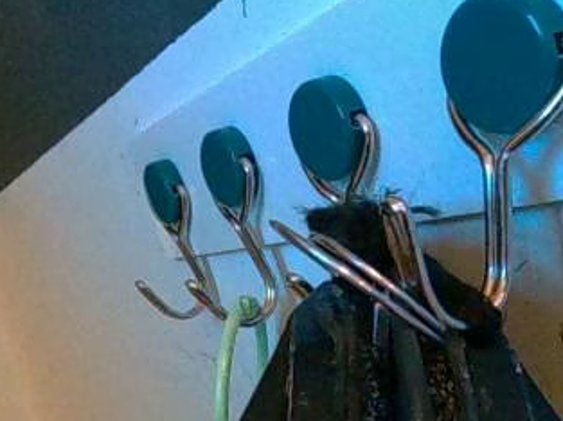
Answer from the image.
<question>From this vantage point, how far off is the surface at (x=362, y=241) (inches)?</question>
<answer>Somewhere near 3.6 inches.</answer>
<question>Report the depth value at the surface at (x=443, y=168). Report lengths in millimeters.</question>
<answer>About 102 millimeters from the camera.</answer>
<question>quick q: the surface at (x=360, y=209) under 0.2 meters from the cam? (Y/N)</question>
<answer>Y</answer>
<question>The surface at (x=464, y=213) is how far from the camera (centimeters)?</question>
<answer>Looks like 10.1 centimeters.</answer>
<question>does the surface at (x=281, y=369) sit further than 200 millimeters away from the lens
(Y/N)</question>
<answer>N</answer>
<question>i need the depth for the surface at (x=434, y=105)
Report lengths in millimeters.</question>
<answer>Roughly 100 millimeters from the viewpoint.</answer>
